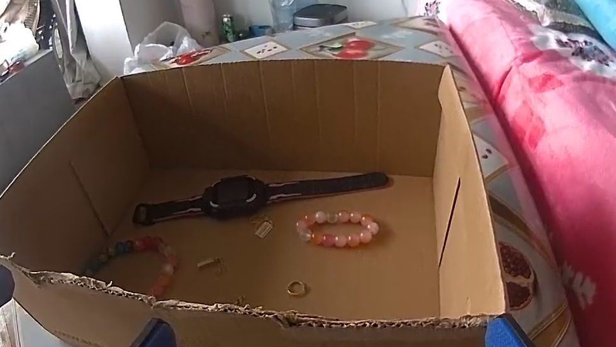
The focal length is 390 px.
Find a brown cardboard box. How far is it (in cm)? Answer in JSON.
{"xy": [386, 326], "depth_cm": 13.0}
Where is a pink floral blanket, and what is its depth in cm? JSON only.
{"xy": [613, 187], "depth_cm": 28.9}
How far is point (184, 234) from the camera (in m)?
0.315
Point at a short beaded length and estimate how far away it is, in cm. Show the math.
Location: (369, 227)
Opposite edges: (295, 227), (379, 230)
Size in the image = sqrt((379 - 295)**2 + (230 - 227)**2) = 84 px
True size ~ 6.6 cm
Depth = focal length * true size / size in the image = 390 * 6.6 / 84 = 30.6 cm
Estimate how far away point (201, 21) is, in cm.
188.1
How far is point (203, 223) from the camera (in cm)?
32.3
